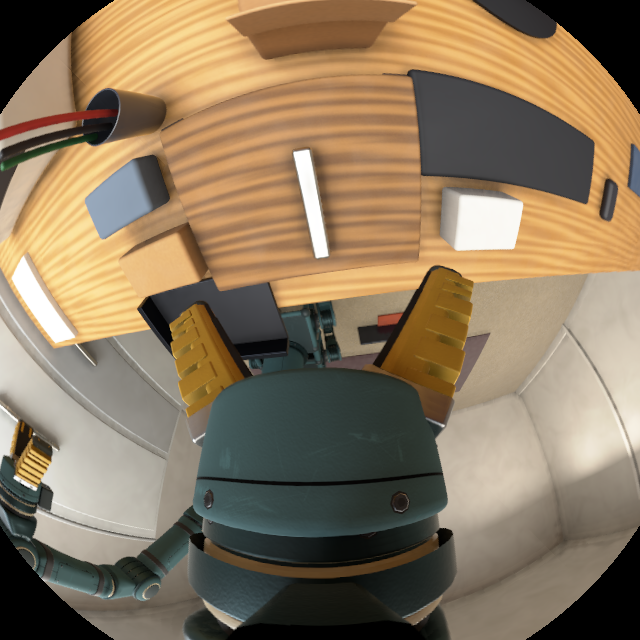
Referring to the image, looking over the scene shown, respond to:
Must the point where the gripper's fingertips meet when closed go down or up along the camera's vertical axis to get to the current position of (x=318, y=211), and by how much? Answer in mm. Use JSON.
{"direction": "up", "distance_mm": 114}

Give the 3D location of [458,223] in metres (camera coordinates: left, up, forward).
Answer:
(-0.176, 0.122, 0.236)

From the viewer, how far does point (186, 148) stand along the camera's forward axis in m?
0.188

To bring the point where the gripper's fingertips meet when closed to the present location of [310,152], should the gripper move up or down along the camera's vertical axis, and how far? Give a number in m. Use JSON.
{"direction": "up", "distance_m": 0.165}

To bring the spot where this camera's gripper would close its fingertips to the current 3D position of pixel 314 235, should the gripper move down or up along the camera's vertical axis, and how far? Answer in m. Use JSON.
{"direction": "up", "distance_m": 0.092}

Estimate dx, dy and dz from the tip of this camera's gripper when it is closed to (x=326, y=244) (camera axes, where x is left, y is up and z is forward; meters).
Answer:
(-0.010, 0.083, 0.150)

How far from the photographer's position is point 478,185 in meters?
0.240

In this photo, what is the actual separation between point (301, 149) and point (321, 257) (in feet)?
0.438

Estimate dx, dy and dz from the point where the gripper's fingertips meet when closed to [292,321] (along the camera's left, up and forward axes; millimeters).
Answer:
(96, -13, 692)

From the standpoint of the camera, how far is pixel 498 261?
0.324 m

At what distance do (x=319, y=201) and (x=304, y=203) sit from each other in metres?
0.017

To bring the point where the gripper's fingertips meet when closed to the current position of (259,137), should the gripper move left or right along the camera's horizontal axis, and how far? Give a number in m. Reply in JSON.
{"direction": "left", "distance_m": 0.066}

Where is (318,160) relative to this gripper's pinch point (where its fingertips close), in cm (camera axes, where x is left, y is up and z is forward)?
(0.0, 17.2, 9.8)

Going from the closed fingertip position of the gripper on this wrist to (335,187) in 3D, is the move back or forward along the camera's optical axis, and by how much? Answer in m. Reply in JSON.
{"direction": "forward", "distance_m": 0.120}

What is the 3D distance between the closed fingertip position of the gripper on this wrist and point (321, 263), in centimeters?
20.3

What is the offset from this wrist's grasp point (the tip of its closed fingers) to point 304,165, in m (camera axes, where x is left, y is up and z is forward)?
(0.015, 0.154, 0.084)

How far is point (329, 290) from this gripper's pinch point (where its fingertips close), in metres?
0.256

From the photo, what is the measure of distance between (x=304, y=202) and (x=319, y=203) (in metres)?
0.017

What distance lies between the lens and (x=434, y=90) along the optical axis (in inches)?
5.78

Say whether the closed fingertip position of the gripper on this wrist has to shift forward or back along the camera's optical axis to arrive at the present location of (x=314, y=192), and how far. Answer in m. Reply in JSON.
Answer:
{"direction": "forward", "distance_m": 0.105}
